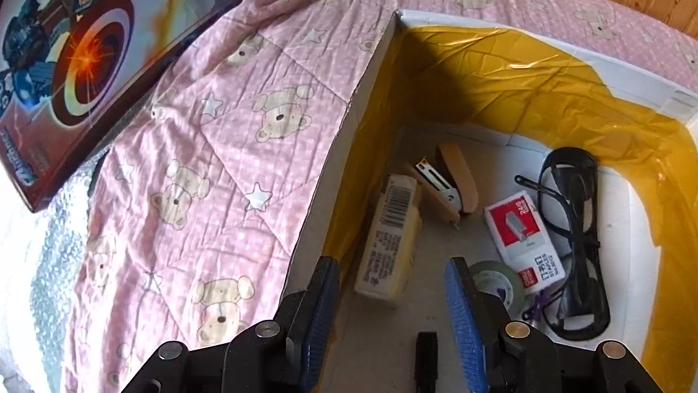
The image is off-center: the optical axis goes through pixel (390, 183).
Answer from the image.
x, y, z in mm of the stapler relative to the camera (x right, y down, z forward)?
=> (44, 1, 236)
